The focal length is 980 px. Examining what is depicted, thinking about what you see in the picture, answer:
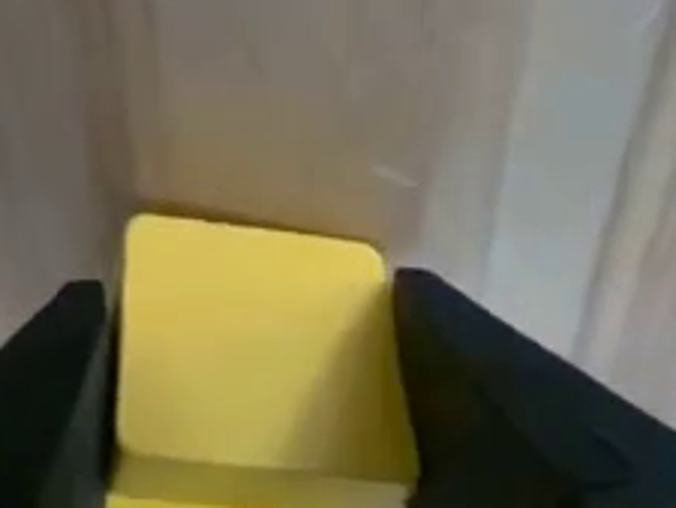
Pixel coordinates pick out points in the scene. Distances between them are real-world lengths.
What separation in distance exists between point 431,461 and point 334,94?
0.04 metres

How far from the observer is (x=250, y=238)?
0.11 meters

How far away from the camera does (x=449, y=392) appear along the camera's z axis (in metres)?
0.08

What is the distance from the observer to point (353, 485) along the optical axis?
0.322 ft

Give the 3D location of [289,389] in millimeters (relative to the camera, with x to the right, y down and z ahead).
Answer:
(-5, 13, 100)

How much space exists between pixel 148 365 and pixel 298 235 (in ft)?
0.08

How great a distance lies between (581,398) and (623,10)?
3.7cm

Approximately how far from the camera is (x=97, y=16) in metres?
0.09

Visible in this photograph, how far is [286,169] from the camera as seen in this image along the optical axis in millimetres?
108

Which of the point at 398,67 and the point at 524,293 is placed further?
the point at 524,293

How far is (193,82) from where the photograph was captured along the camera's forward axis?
9.7 centimetres

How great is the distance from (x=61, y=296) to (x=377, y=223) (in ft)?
0.12

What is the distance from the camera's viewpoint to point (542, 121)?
0.10m

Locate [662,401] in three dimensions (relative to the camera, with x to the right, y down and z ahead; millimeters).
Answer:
(43, 20, 148)

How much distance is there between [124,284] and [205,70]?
2.4 centimetres

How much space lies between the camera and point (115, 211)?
111 mm

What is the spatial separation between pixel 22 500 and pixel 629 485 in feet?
0.13

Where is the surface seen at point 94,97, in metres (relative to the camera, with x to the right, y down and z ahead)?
(-0.025, -0.016, 0.098)

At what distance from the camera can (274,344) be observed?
0.10 m
